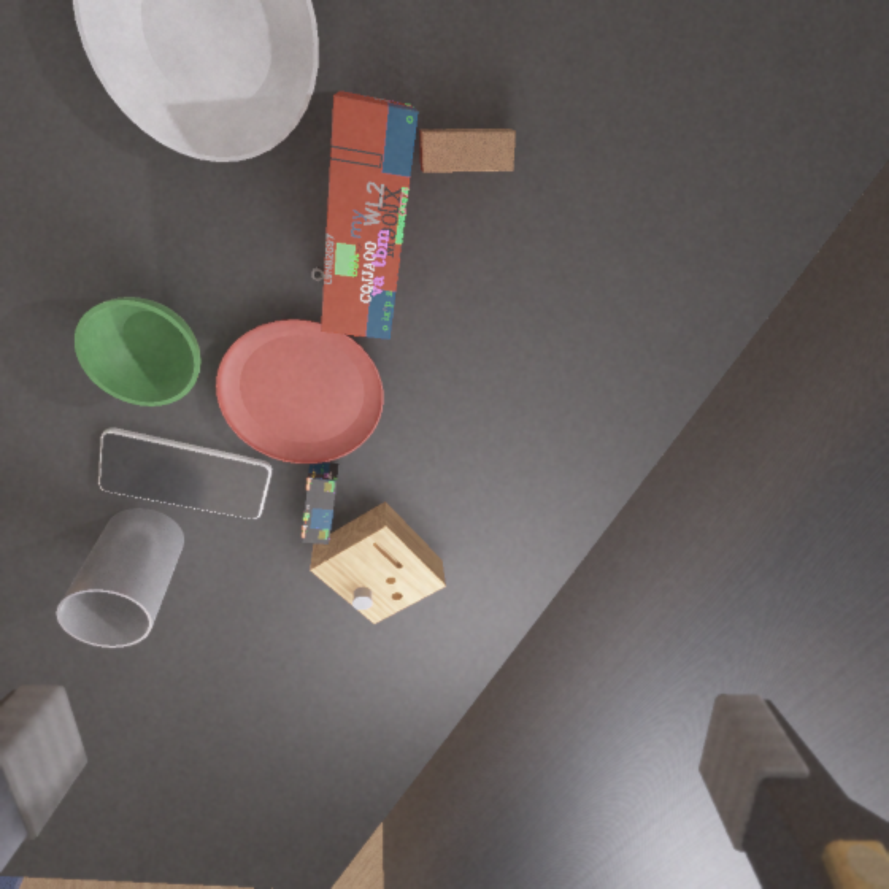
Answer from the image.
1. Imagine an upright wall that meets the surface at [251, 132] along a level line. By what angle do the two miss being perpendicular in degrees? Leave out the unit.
37
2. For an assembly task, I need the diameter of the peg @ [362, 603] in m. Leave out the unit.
0.02
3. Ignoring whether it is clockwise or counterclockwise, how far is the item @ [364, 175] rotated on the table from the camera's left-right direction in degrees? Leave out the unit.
80
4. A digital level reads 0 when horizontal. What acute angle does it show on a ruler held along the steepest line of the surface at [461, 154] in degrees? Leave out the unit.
0
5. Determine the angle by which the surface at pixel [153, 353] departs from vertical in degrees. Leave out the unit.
89
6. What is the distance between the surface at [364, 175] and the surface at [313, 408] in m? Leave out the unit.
0.24
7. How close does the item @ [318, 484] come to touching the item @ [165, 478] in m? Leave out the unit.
0.04
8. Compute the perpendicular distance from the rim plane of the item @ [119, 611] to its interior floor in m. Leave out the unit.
0.11
